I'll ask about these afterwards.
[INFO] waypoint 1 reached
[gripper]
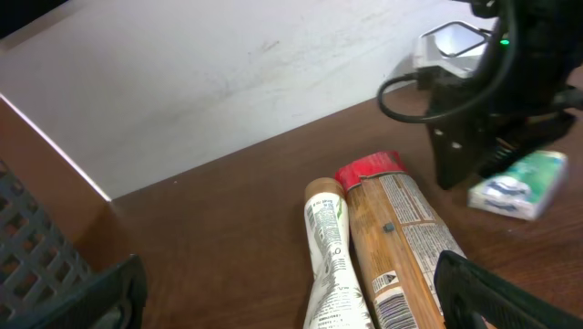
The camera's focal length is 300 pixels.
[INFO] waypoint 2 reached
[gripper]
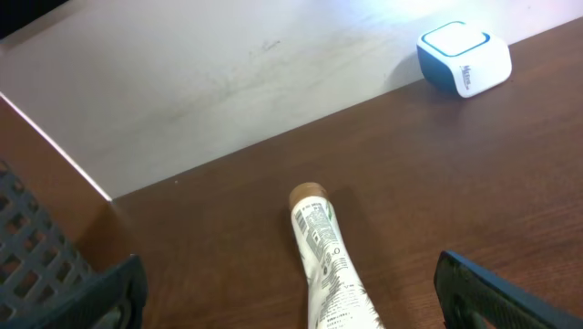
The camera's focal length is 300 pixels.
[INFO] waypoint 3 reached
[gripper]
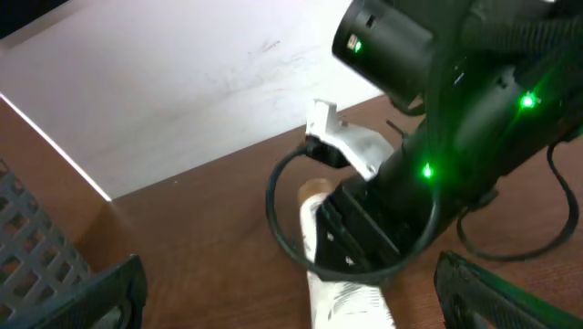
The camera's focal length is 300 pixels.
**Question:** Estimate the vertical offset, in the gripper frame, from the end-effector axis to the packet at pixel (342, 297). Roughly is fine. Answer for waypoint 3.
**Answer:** Looks like 0.11 m down.

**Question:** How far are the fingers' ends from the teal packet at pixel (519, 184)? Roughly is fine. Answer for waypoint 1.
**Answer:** 0.25 m.

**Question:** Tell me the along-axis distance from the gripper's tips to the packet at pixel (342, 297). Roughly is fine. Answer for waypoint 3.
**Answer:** Approx. 0.08 m.

